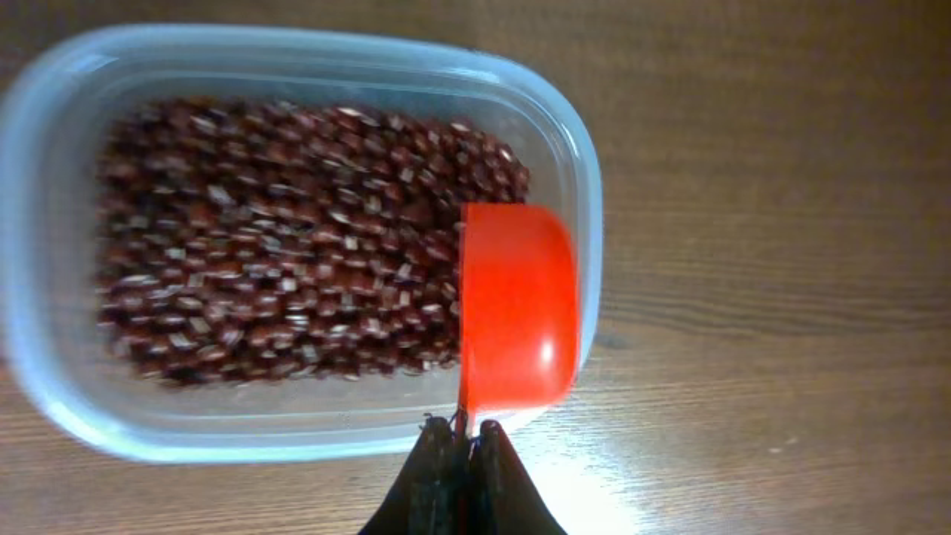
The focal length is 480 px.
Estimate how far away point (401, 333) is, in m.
0.17
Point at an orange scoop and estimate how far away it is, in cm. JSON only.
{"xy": [520, 280], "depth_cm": 9.6}
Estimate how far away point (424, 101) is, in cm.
15.5
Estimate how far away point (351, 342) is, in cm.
16.4
